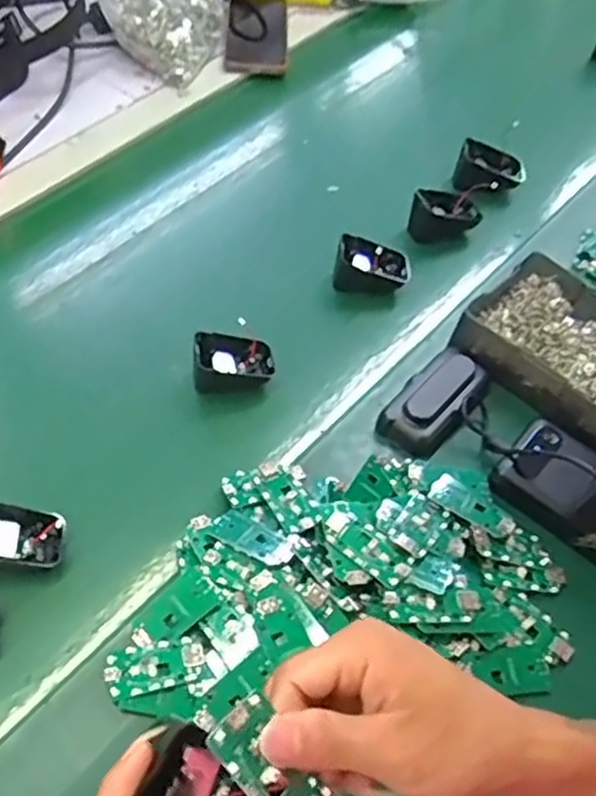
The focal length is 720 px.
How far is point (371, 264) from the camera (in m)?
0.655
